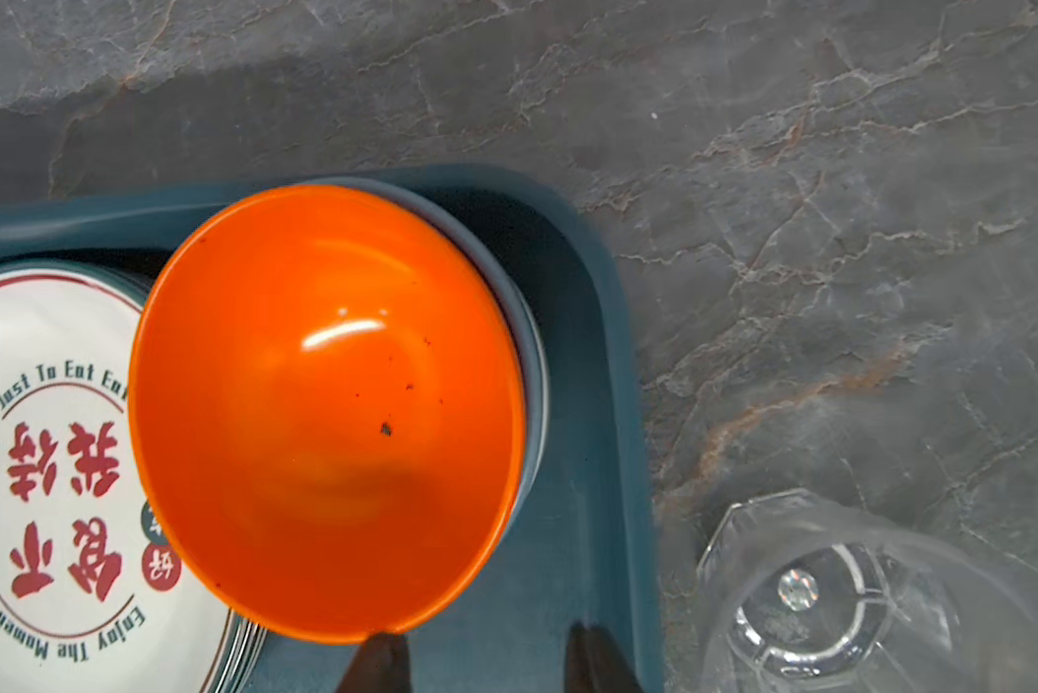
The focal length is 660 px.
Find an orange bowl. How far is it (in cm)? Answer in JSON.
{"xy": [324, 363], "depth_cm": 20.5}
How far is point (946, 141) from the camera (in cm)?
24.2
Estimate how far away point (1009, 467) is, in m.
0.230
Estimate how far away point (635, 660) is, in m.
0.183
